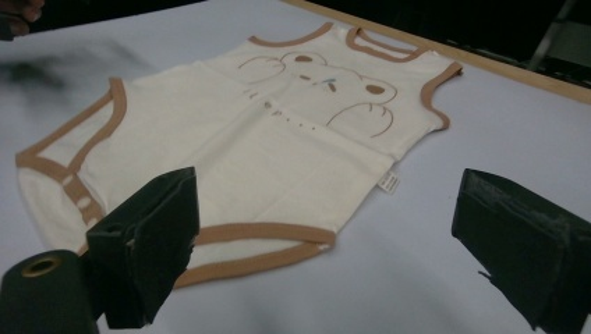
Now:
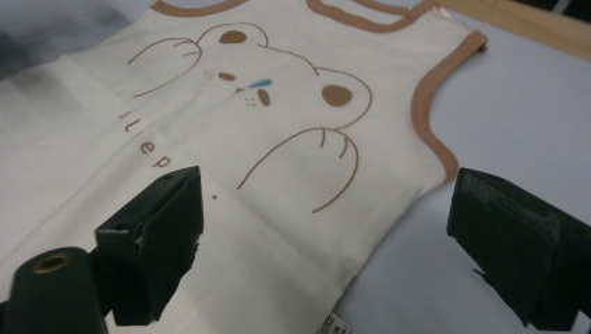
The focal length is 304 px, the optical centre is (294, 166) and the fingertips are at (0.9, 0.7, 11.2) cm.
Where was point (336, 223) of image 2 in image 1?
[384, 141]
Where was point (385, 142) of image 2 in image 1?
[407, 110]
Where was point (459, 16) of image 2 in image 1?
[444, 56]
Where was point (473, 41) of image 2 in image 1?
[454, 67]
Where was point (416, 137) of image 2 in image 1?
[424, 108]
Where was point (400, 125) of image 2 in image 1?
[415, 104]
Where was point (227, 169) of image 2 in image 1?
[318, 116]
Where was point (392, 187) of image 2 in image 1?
[414, 127]
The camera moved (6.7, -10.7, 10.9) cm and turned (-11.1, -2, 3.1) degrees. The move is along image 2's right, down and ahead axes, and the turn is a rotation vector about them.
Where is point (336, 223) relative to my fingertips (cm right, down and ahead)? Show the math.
In image 1: (384, 141)
Lens distortion: small
Corrected for the turn = (384, 141) rotated by (11.1, 2, -3.1) degrees = (396, 74)
Parallax in y = 74 - 223 = -149 px
Pixels from centre = 74 - 166 = -92 px
Depth = (focal length * move down - pixels from centre * move ahead) / parallax = (304 * (-10.7) - (-92) * 10.9) / (-149) = (-3252.8 - (-1002.8)) / (-149) = -2250 / (-149) = 15.1 cm
Right of the camera = (x - centre x) * depth / focal length = (336 - 294) * 15.1 / 304 = 2.1 cm
Down from the camera = (y - centre y) * depth / focal length = (223 - 166) * 15.1 / 304 = 2.8 cm
From the fingertips = (right, down, depth) - fingertips = (2.1, 2.8, 15.1) - (0.9, 0.7, 11.2) = (1.2, 2.1, 3.9) cm
If I closed now, would that point be between the fingertips? no
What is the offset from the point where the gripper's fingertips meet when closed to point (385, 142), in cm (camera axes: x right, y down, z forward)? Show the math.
In image 1: (407, 110)
Lens distortion: small
Corrected for the turn = (407, 110) rotated by (11.1, 2, -3.1) degrees = (421, 38)
Parallax in y = 38 - 142 = -104 px
Pixels from centre = 38 - 166 = -128 px
Depth = (focal length * move down - pixels from centre * move ahead) / parallax = (304 * (-10.7) - (-128) * 10.9) / (-104) = (-3252.8 - (-1395.2)) / (-104) = -1857.6 / (-104) = 17.9 cm
Right of the camera = (x - centre x) * depth / focal length = (385 - 294) * 17.9 / 304 = 5.4 cm
Down from the camera = (y - centre y) * depth / focal length = (142 - 166) * 17.9 / 304 = -1.4 cm
From the fingertips = (right, down, depth) - fingertips = (5.4, -1.4, 17.9) - (0.9, 0.7, 11.2) = (4.5, -2.1, 6.7) cm
If I closed now, would that point be between the fingertips? no
